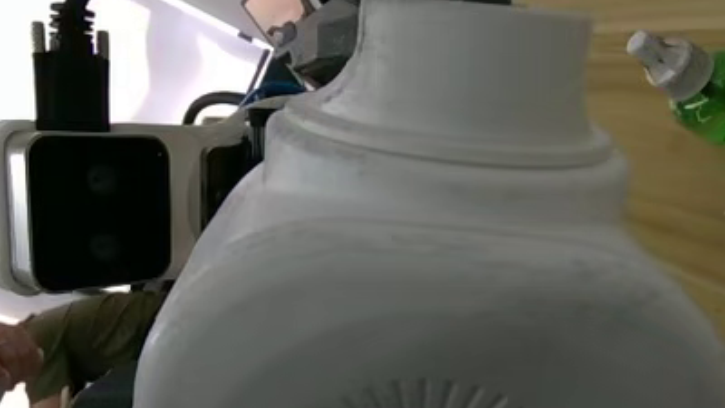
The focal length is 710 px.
Q: How long is it, the white cap?
A: 1.8 inches
